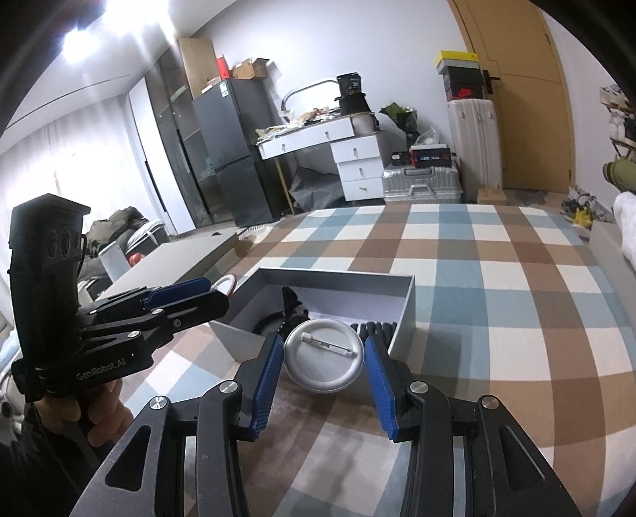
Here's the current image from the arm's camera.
(1) Depth of the grey box seen at 338,275 from the viewer in cm?
Solution: 23.9
(2) what is distance of the silver pin badge seen at 324,366 to the camera
I need it in cm.
Solution: 11.8
(3) Compared with the spot at 422,265, is the spot at 462,218 farther from the camera?
Solution: Yep.
(4) What's the camera depth reading for the spot at 272,137 in cm?
Solution: 168.6
(5) What distance separates the spot at 139,394 from the camera in cm?
Solution: 22.6
(6) Camera-to-spot at 277,205 range in cm?
Solution: 213.0
